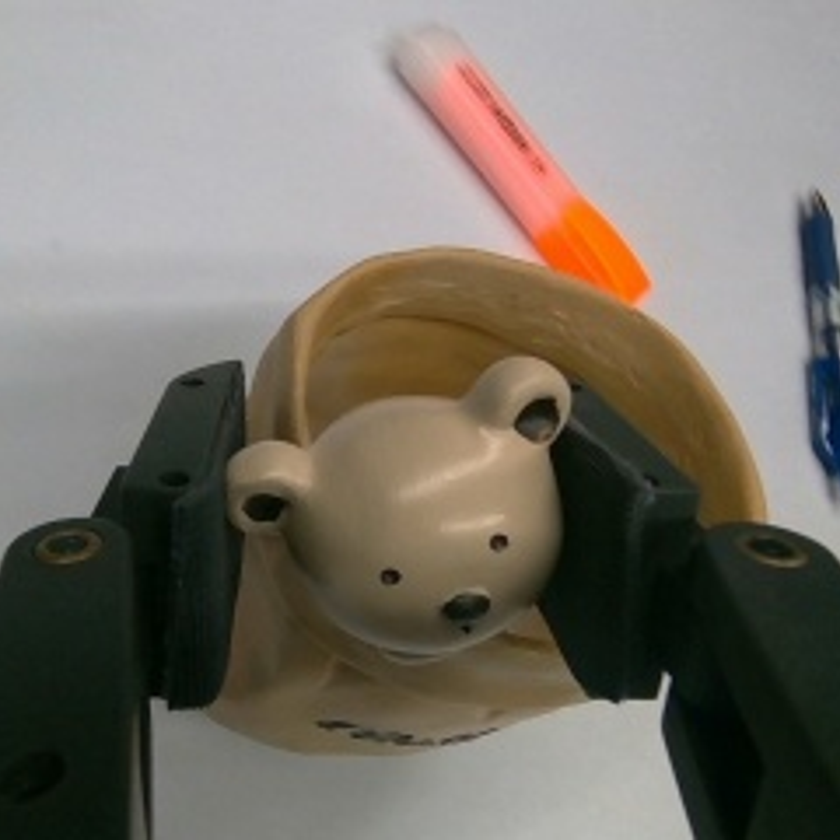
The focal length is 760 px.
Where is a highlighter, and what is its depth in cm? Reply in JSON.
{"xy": [575, 239], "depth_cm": 25.3}
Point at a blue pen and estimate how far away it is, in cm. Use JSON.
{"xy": [831, 369], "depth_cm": 29.6}
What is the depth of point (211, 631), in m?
0.080
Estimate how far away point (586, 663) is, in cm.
8.8
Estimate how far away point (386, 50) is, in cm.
26.5
